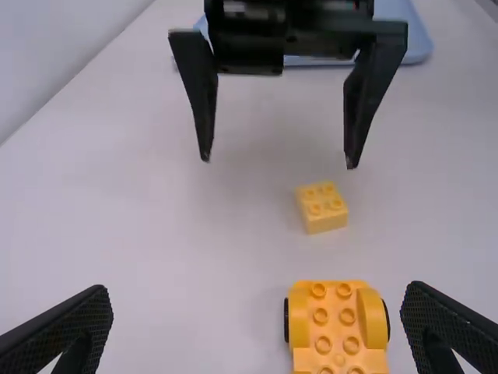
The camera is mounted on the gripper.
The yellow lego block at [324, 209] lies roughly 0.16 m from the fingertips.
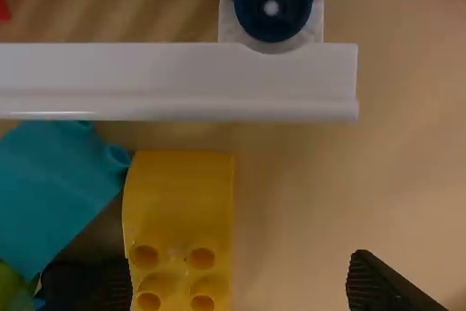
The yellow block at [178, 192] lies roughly 0.03 m from the fingertips.
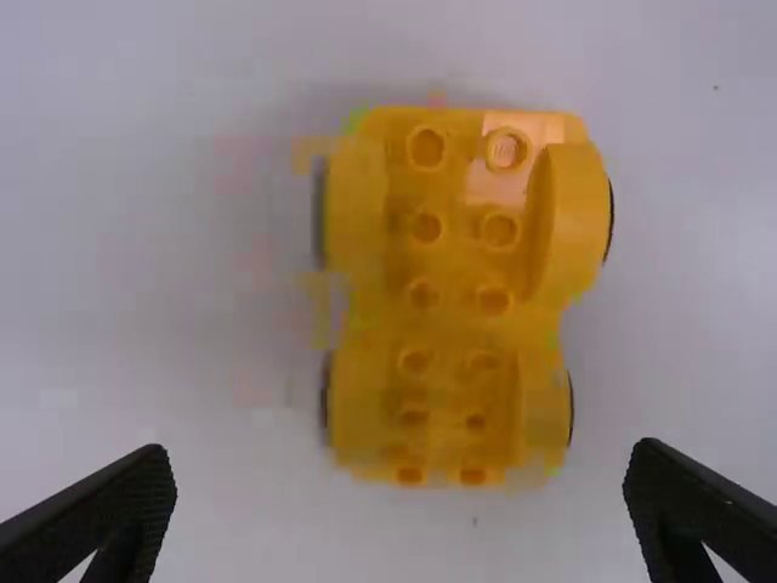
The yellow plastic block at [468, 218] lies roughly 0.05 m from the fingertips.
